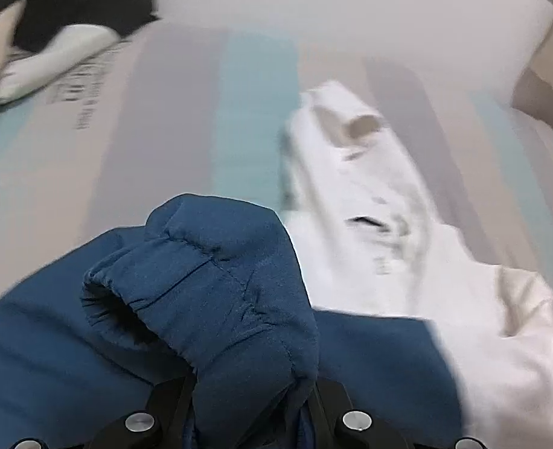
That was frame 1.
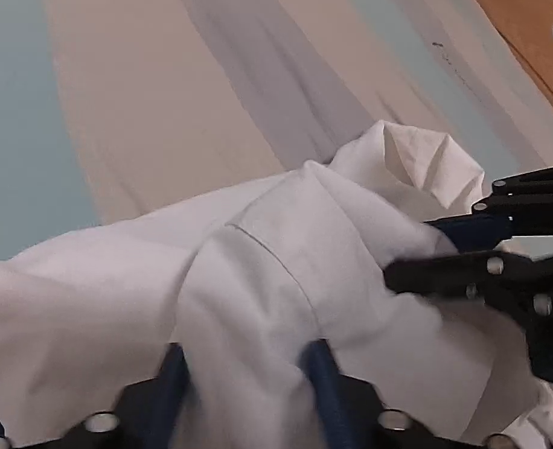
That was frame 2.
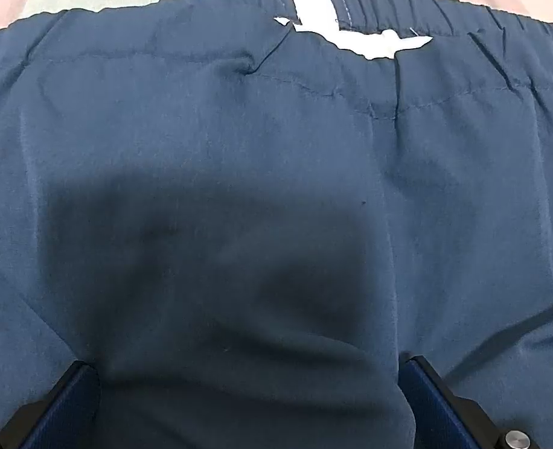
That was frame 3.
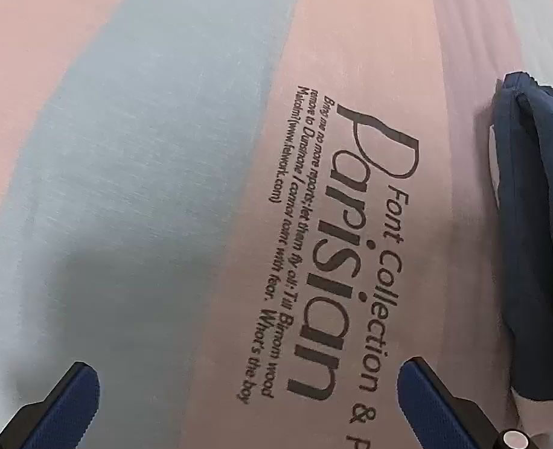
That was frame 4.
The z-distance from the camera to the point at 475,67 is 30 cm.
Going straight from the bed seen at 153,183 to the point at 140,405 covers 12 cm.
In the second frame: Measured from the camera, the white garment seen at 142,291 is 15 cm away.
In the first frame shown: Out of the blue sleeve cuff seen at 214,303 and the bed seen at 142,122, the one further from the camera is the bed.
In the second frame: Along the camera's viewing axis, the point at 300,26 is 38 cm out.
